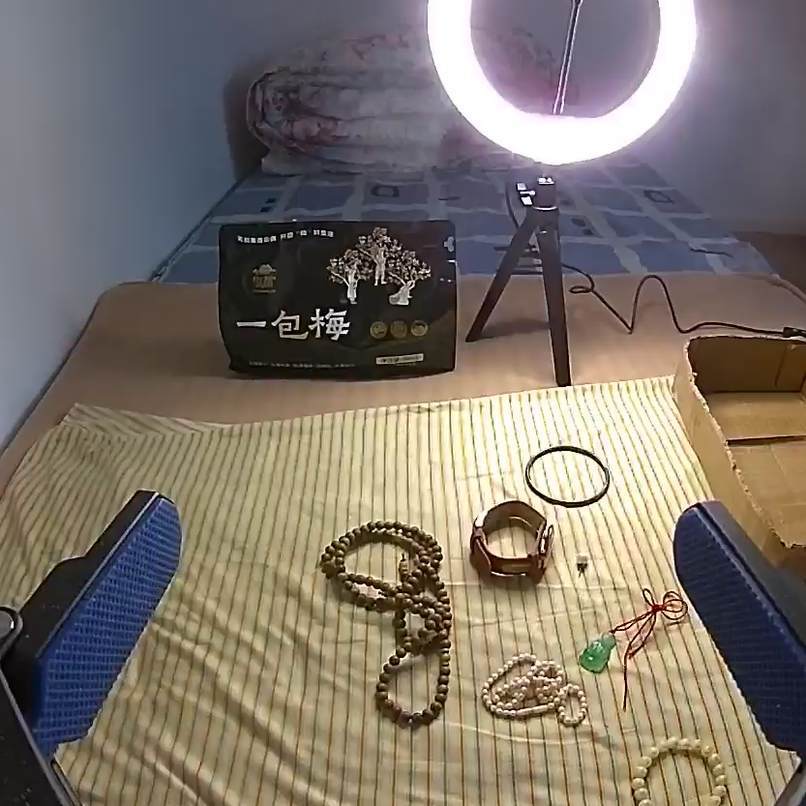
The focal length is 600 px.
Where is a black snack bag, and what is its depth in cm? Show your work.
Location: (338, 300)
Endpoints: (217, 298), (456, 298)
Span in the image = 456 - 217 = 239 px
Actual span ≈ 23.8 cm
Depth = focal length * actual span / span in the image = 600 * 23.8 / 239 = 59.7 cm
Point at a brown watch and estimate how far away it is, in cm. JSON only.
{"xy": [513, 544], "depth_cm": 41.0}
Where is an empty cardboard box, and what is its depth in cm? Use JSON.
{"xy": [801, 455], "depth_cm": 46.1}
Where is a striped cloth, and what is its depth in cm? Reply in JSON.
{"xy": [246, 494], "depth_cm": 45.1}
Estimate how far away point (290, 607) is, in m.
0.362
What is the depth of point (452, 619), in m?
0.355
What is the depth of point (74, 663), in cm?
6.6
